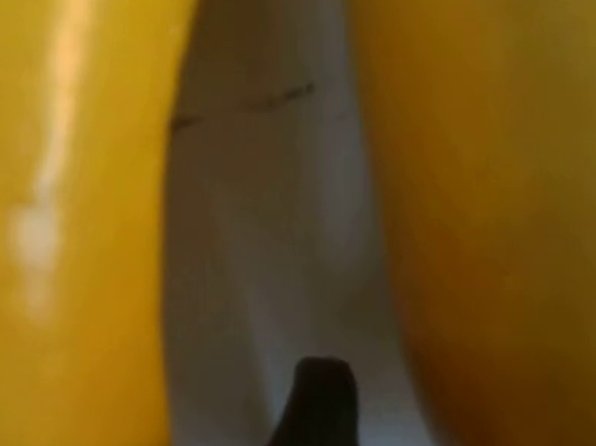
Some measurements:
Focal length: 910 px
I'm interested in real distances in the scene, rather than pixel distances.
distance from the spot at (x=202, y=50) to the spot at (x=215, y=262)?
Answer:
1.2in
distance from the spot at (x=353, y=378) to the spot at (x=233, y=241)?
Answer:
1.3in
distance from the spot at (x=267, y=314) to the spot at (x=329, y=149)?
Answer:
1.0in
